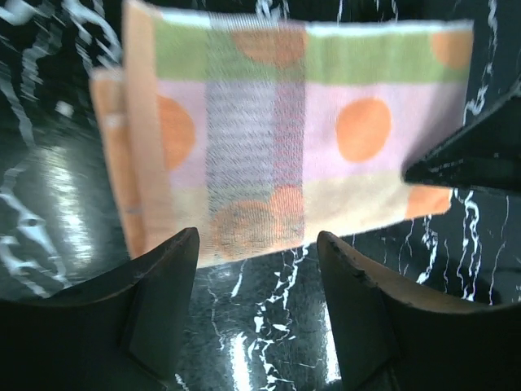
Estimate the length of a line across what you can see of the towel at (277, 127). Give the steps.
True size ≈ 15.0 cm
Edges: (270, 252), (284, 21)
Apparent size = √((284 − 270)² + (252 − 21)²) = 231 px
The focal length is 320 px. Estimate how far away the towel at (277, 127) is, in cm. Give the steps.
Depth = focal length × true size ÷ apparent size = 320 × 15.0 ÷ 231 = 20.8 cm
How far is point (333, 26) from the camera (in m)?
0.20
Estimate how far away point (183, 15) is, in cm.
17.3
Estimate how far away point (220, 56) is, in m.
0.18
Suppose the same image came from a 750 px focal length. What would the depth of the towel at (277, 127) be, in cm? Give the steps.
Depth = focal length × true size ÷ apparent size = 750 × 15.0 ÷ 231 = 48.7 cm
